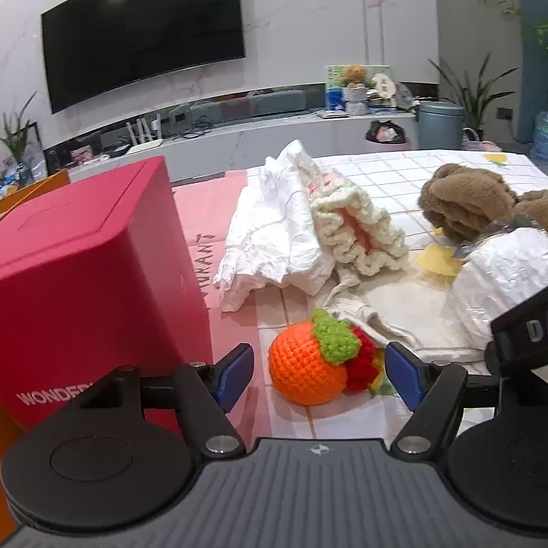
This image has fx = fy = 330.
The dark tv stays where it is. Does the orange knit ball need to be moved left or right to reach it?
left
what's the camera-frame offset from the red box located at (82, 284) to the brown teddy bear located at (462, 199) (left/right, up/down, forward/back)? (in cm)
right 18.8 cm, up 5.9 cm, forward 14.3 cm
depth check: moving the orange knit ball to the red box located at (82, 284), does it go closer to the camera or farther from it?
closer
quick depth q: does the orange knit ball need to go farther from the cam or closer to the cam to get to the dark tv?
farther
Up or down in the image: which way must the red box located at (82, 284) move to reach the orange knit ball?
down
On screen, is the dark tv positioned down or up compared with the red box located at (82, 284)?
up
